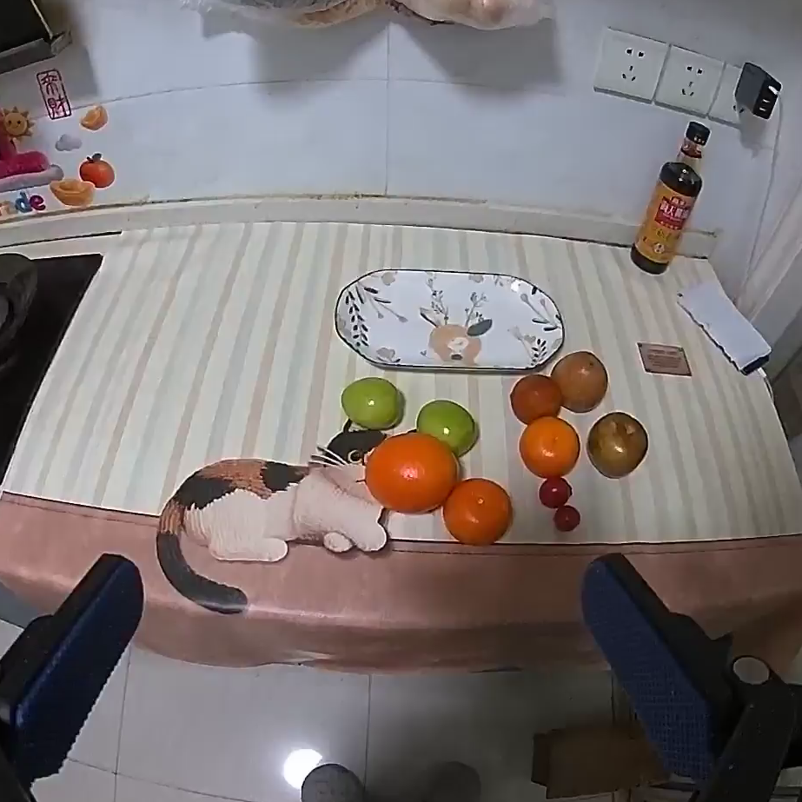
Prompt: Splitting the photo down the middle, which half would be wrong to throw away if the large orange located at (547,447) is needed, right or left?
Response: right

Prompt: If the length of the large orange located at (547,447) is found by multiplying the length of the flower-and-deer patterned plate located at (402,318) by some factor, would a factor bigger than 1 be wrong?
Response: yes

